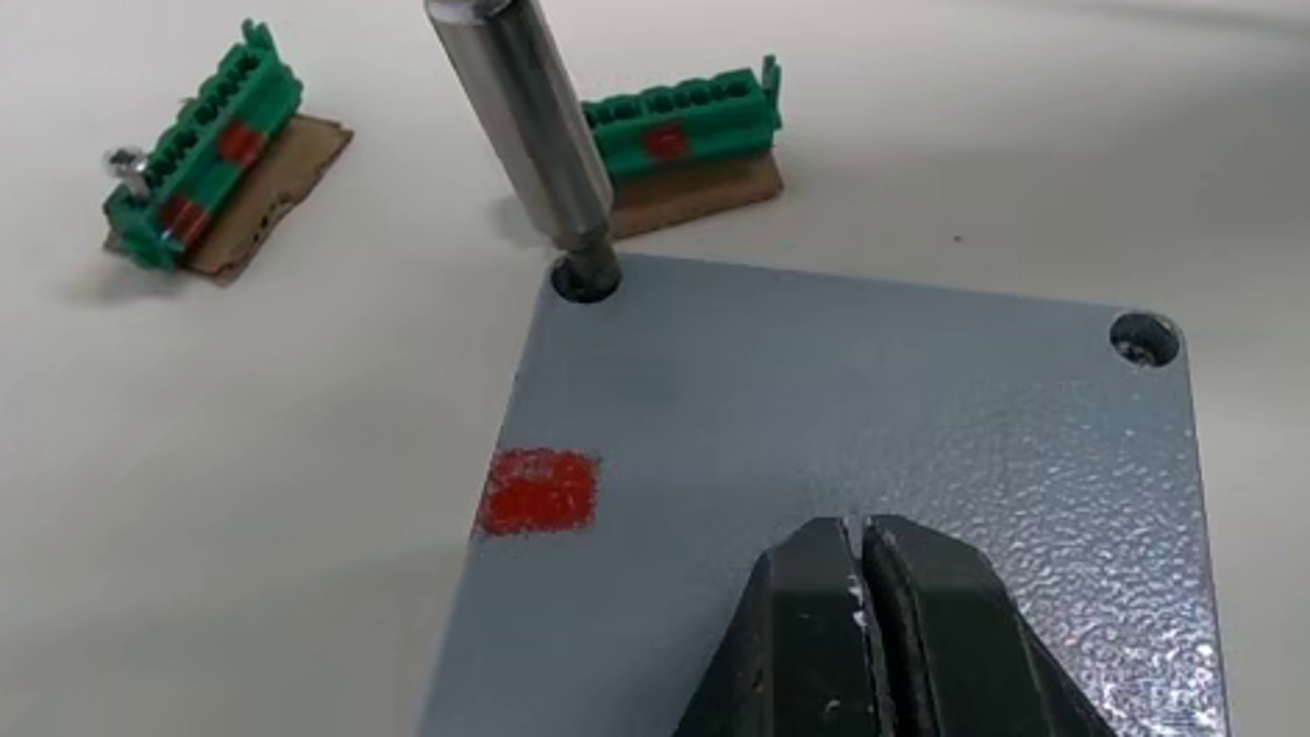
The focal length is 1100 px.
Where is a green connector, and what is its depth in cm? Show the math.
Location: (680, 123)
Opposite edges: (680, 85), (700, 160)
Apparent span = sqrt((700 - 680)^2 + (160 - 85)^2) = 78 px
Real span: about 1.4 cm
Depth = focal length * real span / apparent span = 1100 * 1.4 / 78 = 19.7 cm
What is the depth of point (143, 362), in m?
0.186
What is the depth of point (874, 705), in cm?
6.8
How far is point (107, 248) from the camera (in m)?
0.199
